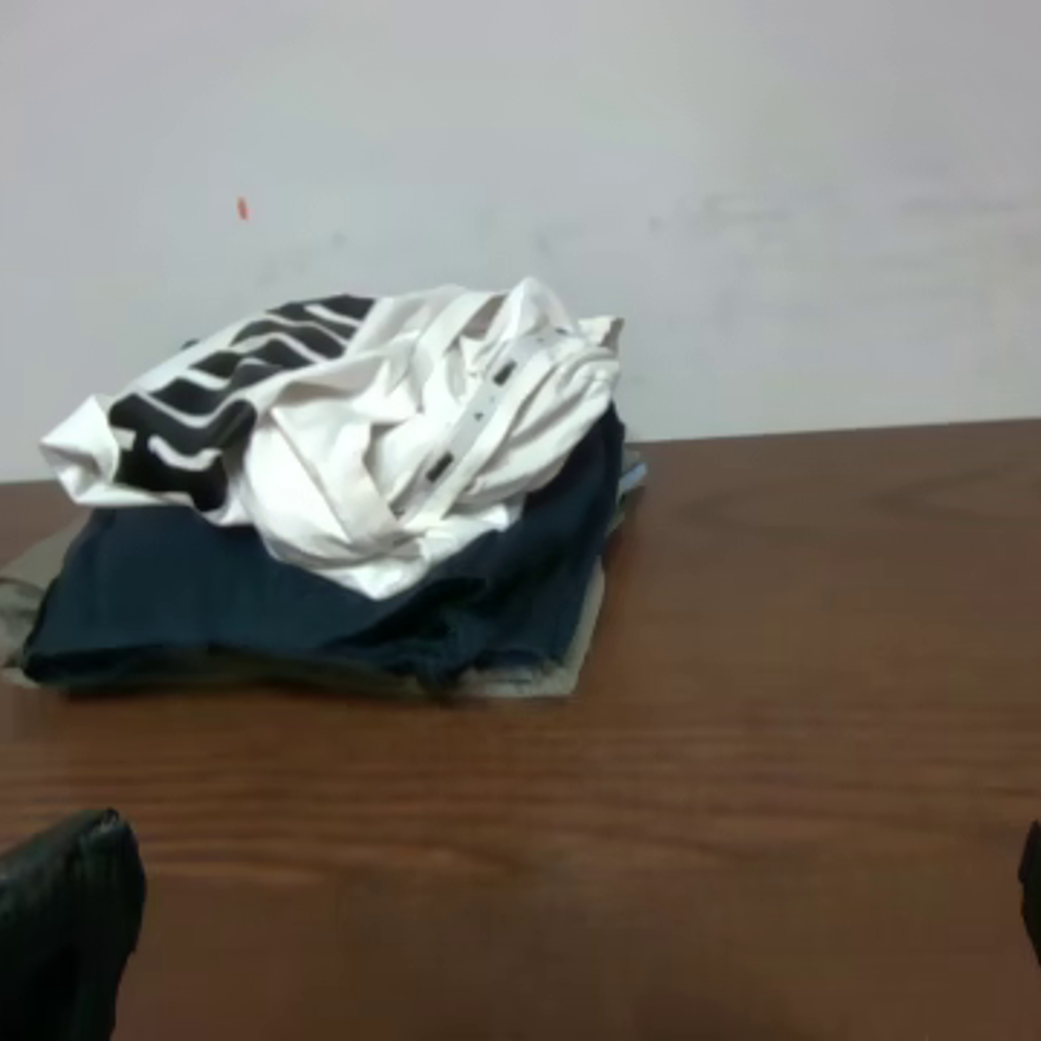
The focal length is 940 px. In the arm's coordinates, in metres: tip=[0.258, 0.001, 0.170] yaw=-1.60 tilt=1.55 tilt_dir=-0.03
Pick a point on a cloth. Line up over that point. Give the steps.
Cloth: pixel (357, 429)
Spot straight below the gripper: below the image
Gap right in the image ≈ -0.095 m
Gap up in the image ≈ 0.286 m
Image right, in the arm's axes = (cos(yaw), sin(yaw)) = (cos(-1.60), sin(-1.60)) = (-0.029, -1.000)
Image up, in the arm's axes = (-sin(yaw), cos(yaw)) = (1.000, -0.029)
Move = gap right × image right + gap up × image up = -0.095 × (-0.029, -1.000) + 0.286 × (1.000, -0.029) = (0.289, 0.087) m
Target = tip + move = (0.258, 0.001) + (0.289, 0.087) = (0.547, 0.088) m
Distance to move = √(0.289² + 0.087²) = 0.302 m
Lined up already (within 0.02 m)? 0.302 ≥ 0.02, so no
